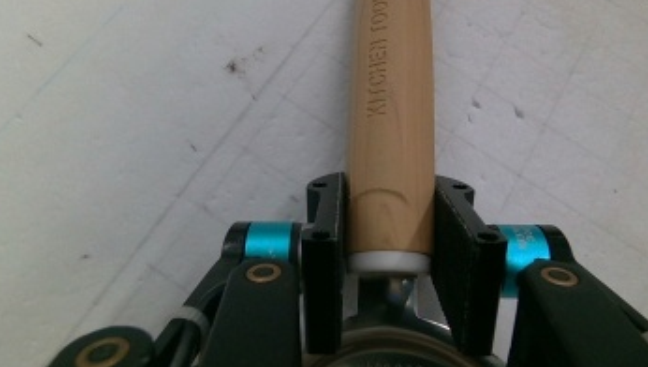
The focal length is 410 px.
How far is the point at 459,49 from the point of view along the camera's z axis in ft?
0.421

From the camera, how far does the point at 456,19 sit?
0.131m

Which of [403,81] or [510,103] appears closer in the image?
[403,81]

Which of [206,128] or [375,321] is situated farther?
[206,128]

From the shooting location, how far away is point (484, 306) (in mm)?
69

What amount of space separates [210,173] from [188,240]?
19 millimetres

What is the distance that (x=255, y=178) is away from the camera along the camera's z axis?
4.44 inches

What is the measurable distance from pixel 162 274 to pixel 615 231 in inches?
5.03

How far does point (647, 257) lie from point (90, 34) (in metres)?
0.175

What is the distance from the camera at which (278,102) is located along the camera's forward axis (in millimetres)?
120

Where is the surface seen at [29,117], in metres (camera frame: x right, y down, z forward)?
(-0.079, -0.018, 0.114)

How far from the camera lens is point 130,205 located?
0.357 ft

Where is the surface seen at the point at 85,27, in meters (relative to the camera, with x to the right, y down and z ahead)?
(-0.069, -0.046, 0.122)

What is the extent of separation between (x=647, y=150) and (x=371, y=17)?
0.100m

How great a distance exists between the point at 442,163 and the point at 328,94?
0.039 meters

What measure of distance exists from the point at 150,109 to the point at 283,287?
7.7 cm

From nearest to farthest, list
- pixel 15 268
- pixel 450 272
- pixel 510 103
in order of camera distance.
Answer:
pixel 450 272, pixel 15 268, pixel 510 103

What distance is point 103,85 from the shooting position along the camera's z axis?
118 mm

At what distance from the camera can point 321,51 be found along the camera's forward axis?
4.92 inches

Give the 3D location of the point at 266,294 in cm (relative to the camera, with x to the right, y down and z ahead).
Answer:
(-0.9, 1.7, 6.3)

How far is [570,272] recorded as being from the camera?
0.065m

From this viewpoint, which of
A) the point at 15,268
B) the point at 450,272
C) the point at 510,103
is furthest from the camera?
the point at 510,103

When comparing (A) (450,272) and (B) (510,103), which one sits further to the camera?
(B) (510,103)
